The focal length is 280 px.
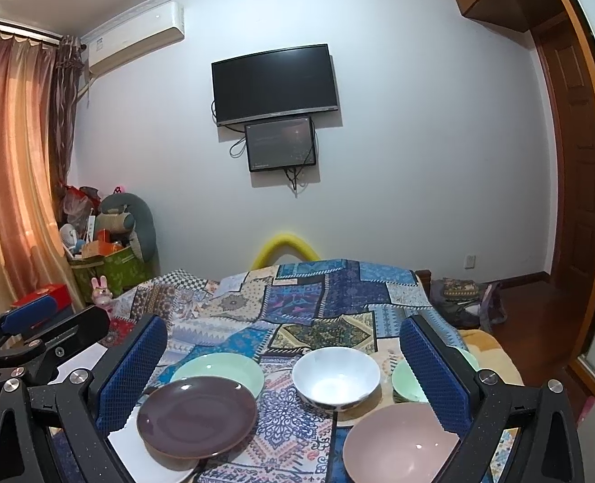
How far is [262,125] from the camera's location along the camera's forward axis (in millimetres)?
1509

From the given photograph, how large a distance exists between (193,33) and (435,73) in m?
1.647

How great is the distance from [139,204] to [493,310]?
2.321 metres

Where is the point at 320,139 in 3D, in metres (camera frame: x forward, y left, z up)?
(1.575, -0.141, 0.600)

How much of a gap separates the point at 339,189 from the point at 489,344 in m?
1.340

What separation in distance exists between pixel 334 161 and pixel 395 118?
18.89 inches

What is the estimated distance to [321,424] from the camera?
0.344 m

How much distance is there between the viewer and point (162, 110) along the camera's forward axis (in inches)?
62.61

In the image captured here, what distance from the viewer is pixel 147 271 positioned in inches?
67.54

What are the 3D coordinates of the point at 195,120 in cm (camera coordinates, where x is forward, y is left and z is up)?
(159.8, 64.9, 78.2)

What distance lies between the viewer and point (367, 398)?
39.6 cm

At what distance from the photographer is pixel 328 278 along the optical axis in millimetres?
942

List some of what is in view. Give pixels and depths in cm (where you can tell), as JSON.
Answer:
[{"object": "white bowl", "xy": [335, 375], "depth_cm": 45.8}, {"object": "white plate", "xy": [146, 466]}, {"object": "pink bowl", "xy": [400, 451], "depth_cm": 27.0}, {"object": "green bowl", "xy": [409, 380]}, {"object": "pale green plate", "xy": [220, 369], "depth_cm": 51.4}, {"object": "dark purple plate", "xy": [196, 419], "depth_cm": 35.8}]

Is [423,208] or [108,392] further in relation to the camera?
[423,208]

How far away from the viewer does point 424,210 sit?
1.631 m

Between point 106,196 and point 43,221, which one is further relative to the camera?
point 106,196

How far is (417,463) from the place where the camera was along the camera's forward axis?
0.243 m
